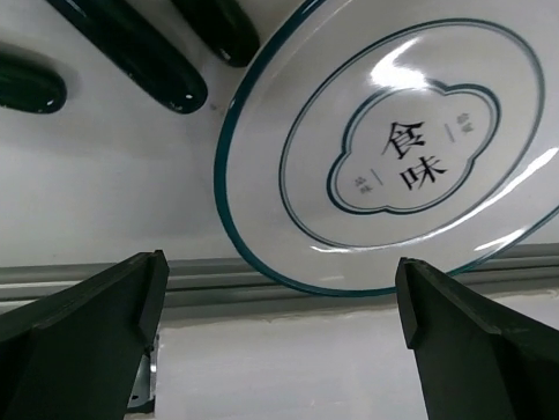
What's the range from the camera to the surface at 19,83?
About 13.1 centimetres.
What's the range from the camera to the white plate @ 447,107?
About 18.0 centimetres.
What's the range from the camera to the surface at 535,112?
About 19.5 centimetres.
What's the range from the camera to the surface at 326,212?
About 21.1 centimetres.
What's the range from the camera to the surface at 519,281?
About 31.2 centimetres.
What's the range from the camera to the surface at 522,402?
About 7.0 centimetres.
